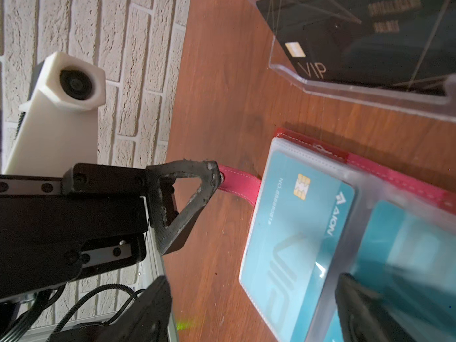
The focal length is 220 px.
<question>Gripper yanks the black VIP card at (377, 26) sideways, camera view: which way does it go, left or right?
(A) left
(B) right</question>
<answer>(A)</answer>
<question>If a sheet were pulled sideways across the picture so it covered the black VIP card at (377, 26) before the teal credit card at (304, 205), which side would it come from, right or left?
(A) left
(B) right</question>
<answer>(B)</answer>
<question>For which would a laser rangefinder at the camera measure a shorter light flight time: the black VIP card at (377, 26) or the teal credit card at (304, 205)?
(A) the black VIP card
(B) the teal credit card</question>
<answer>(A)</answer>
